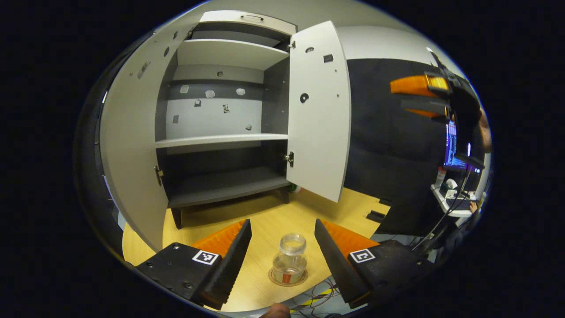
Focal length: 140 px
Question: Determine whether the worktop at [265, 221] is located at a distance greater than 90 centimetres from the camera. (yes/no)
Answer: No

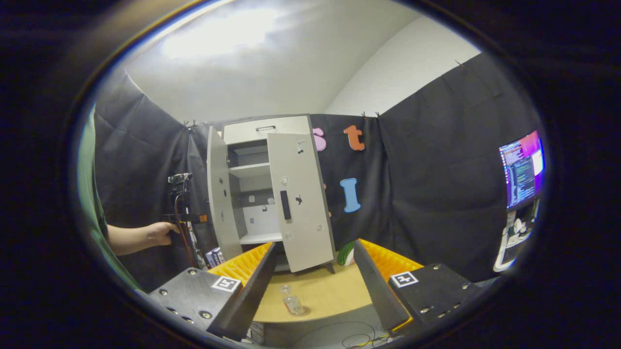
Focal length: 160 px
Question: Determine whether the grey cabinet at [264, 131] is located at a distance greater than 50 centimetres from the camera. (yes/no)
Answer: Yes

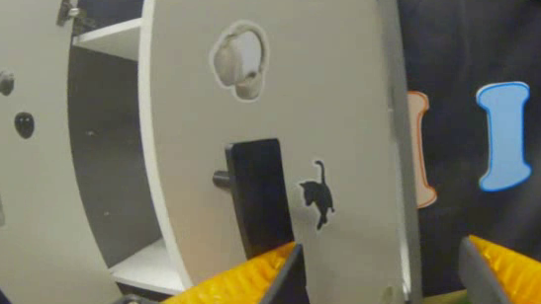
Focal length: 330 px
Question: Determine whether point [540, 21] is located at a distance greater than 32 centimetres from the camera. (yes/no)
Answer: Yes

